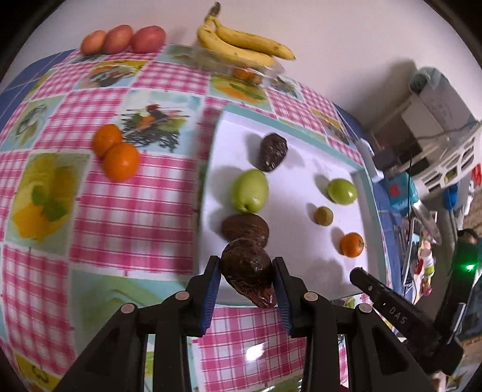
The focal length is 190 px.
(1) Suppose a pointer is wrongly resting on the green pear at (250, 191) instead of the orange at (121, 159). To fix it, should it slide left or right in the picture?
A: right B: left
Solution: B
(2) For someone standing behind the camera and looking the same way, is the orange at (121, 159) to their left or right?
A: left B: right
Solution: A
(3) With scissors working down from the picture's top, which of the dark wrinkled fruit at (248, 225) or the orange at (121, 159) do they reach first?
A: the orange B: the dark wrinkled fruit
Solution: A
